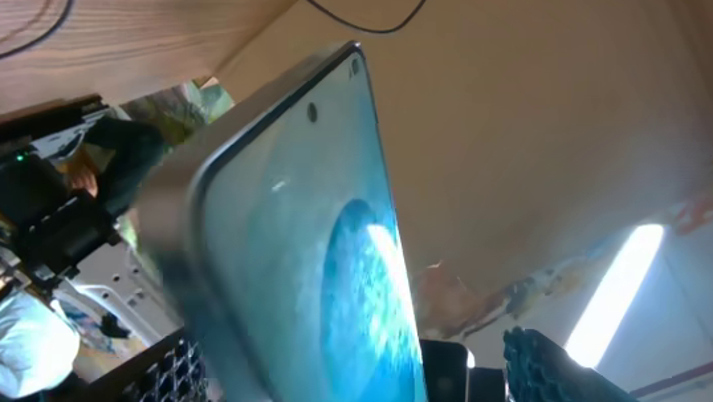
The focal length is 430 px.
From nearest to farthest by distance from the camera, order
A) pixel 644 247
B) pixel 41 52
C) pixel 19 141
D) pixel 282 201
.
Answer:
pixel 282 201 < pixel 41 52 < pixel 19 141 < pixel 644 247

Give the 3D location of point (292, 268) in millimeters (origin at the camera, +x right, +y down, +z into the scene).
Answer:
(-10, 10, 65)

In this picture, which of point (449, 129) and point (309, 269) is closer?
point (309, 269)

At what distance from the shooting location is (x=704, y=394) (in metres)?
2.13

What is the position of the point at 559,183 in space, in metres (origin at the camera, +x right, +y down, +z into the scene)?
(0.425, -0.036, 0.875)

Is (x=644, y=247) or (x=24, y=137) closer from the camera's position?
(x=24, y=137)

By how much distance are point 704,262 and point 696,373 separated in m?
0.59

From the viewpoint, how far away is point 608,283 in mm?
2136

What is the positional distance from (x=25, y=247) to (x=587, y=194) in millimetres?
924

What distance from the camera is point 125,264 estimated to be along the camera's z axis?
17.77 inches

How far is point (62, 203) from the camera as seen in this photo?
0.47 m

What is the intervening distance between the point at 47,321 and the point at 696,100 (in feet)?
8.57

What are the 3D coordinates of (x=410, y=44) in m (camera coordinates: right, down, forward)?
(0.103, -0.299, 0.811)

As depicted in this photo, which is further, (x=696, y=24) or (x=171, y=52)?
(x=696, y=24)

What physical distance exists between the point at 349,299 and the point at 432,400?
0.511ft

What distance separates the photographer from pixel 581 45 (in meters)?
0.75

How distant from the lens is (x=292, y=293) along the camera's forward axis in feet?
0.21

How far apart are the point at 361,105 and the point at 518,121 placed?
81.4cm

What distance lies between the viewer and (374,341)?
103 millimetres

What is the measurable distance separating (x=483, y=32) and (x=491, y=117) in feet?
0.53

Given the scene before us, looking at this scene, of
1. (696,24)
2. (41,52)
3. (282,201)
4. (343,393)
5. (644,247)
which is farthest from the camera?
(644,247)

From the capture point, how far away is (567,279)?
256.4cm

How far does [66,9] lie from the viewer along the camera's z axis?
32.7 cm
